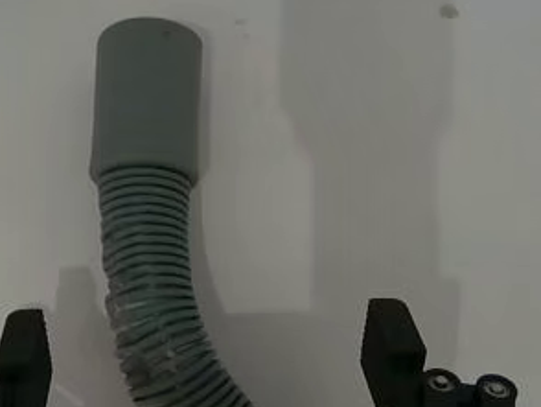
Query: What's the distance to the surface at 300,19 from the camera position? Use a full sentence.
Result: By my estimate, the surface at 300,19 is 8.6 in from the camera.
Query: What's the distance to the surface at 492,80 from the camera position? Use a full sentence.
Result: By my estimate, the surface at 492,80 is 8.5 in from the camera.
Query: What's the distance to the surface at 367,240 from the camera position? Use a full sentence.
Result: By my estimate, the surface at 367,240 is 7.9 in from the camera.
Query: What's the distance to the surface at 253,17 from the camera position? Use a full sentence.
Result: By my estimate, the surface at 253,17 is 8.5 in from the camera.
Query: What's the distance to the surface at 271,41 from the camera position? Use a full sentence.
Result: By my estimate, the surface at 271,41 is 8.5 in from the camera.
